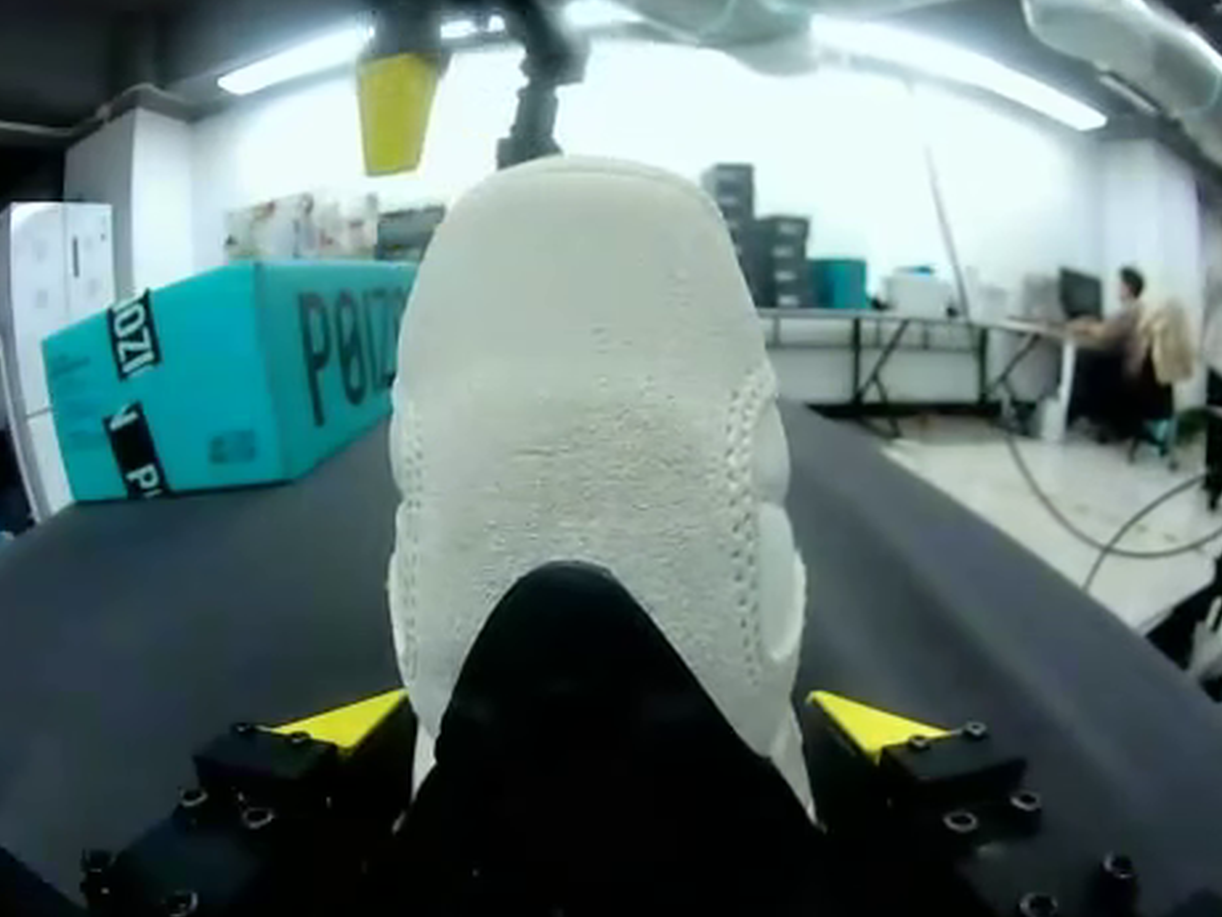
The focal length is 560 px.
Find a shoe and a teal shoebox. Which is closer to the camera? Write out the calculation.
Shoe: pixel (585, 392), depth ≈ 8.0 cm
Teal shoebox: pixel (235, 373), depth ≈ 31.4 cm
Comparison: 8.0 < 31.4
Answer: shoe
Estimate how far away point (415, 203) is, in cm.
276.1
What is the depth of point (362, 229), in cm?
279.5
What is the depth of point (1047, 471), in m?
2.336
